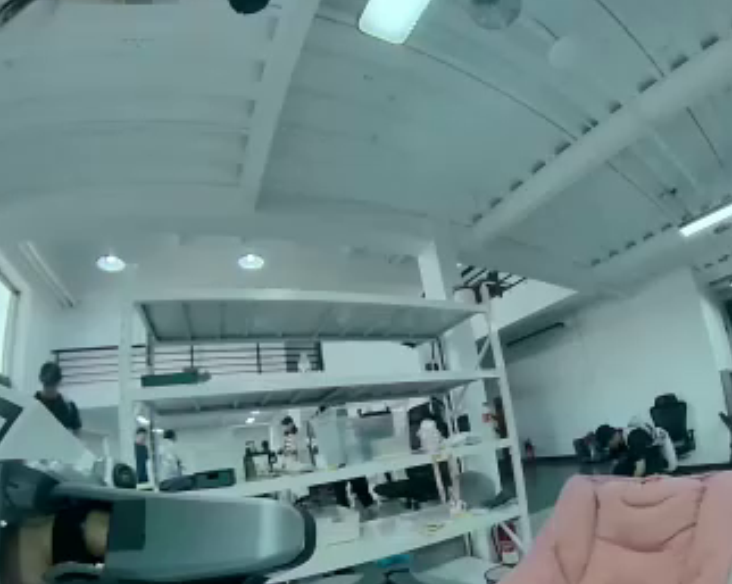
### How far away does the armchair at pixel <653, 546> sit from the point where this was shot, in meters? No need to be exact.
Approximately 0.62m

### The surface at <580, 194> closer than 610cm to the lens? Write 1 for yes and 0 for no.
1

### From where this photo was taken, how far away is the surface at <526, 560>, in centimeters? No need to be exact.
Approximately 82cm

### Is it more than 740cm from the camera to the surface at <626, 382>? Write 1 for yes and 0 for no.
0

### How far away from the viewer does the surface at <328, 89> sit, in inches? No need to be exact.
Approximately 74in

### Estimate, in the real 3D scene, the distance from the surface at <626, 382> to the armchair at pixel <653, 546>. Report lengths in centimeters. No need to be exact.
Approximately 466cm

